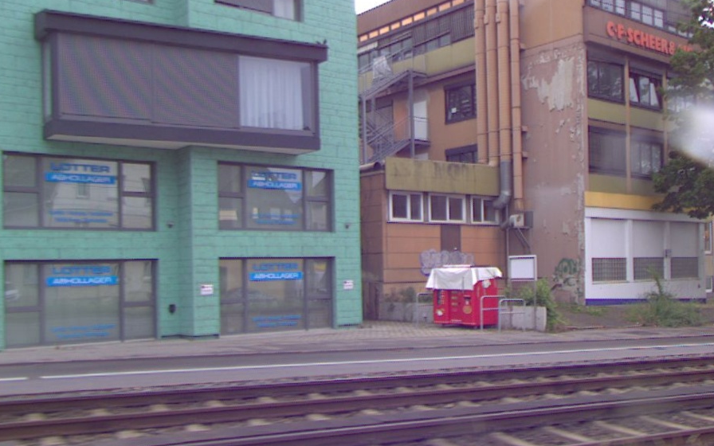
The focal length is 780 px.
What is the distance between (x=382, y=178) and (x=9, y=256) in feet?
47.0

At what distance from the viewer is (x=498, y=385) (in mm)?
9742

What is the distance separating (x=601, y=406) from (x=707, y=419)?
1612 millimetres

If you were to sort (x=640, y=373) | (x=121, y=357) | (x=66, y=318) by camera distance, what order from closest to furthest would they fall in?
(x=640, y=373)
(x=121, y=357)
(x=66, y=318)

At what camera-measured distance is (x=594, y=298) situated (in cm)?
3082

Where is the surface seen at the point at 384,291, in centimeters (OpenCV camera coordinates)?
(113, 268, 3159)

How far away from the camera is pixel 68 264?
77.9 ft

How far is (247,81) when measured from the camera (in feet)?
82.5

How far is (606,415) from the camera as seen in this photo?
811cm

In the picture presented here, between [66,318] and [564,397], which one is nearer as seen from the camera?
[564,397]

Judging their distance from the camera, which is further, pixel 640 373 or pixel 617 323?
pixel 617 323

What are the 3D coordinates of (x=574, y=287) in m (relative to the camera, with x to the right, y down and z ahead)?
(9.30, 2.64, 32.97)

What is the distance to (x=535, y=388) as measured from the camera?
387 inches

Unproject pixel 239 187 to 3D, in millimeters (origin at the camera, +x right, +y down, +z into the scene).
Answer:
(-3771, -1093, 25831)

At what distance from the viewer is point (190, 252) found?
2444 cm

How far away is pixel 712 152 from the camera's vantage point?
3081cm

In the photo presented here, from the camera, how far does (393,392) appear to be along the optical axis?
9151mm

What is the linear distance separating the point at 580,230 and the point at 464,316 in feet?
31.0

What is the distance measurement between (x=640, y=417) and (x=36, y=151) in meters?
19.9

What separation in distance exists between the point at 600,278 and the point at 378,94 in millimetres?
16636

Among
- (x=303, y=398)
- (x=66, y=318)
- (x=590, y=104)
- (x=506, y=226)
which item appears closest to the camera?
(x=303, y=398)

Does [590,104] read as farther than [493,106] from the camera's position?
No

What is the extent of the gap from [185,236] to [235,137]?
10.9ft
